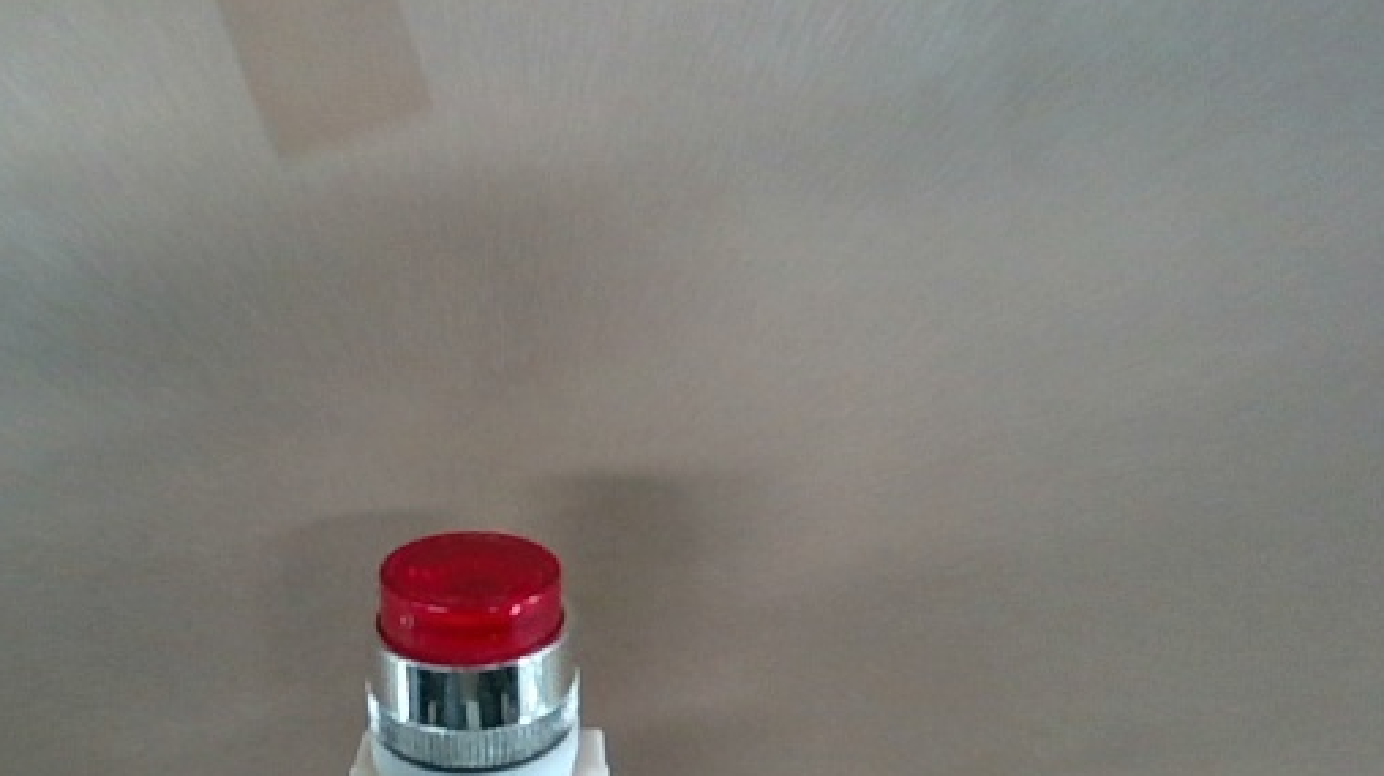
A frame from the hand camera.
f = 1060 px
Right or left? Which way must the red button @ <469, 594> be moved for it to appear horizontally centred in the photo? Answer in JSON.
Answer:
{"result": "right"}
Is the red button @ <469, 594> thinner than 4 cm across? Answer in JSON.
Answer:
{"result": true}
